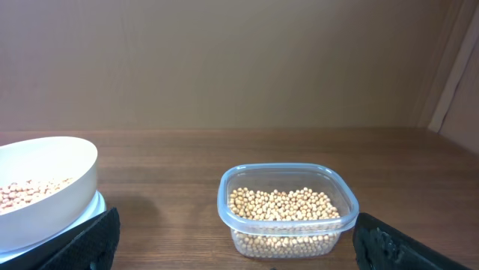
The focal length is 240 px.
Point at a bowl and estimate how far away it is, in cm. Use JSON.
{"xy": [266, 239], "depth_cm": 26.4}
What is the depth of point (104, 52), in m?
0.55
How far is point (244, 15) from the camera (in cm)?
52.4
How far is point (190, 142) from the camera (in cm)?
56.7
